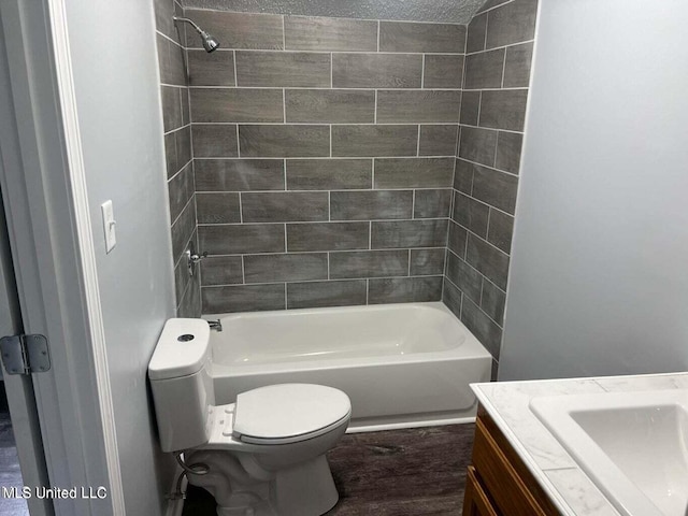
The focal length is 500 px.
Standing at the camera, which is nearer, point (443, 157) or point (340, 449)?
point (340, 449)

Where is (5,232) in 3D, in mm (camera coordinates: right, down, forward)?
(-667, -50, 990)

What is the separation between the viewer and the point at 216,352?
284 centimetres

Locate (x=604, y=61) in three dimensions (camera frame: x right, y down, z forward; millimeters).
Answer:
(894, -673, 1719)

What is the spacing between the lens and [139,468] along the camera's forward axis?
1501mm

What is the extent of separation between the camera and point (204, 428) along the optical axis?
5.72 ft

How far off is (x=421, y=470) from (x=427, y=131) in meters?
1.84

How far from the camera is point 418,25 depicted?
277cm

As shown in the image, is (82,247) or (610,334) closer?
(82,247)

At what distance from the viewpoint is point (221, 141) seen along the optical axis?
9.06 ft

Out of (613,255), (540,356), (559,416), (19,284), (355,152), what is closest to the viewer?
(19,284)

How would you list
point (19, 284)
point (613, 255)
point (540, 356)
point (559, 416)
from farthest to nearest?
point (540, 356)
point (613, 255)
point (559, 416)
point (19, 284)

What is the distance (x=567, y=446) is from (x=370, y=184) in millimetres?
2071

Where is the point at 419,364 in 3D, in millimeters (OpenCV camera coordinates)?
(381, 538, 2521)

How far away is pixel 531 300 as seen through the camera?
2.23 metres

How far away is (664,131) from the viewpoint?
147cm

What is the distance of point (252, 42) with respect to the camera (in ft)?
8.66

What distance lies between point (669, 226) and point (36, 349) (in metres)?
1.67

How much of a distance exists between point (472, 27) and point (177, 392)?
2.39 metres

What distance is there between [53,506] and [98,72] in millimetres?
1030

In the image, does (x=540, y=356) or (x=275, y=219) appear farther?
(x=275, y=219)

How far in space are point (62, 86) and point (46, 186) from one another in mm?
191

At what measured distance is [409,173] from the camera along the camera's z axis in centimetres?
300
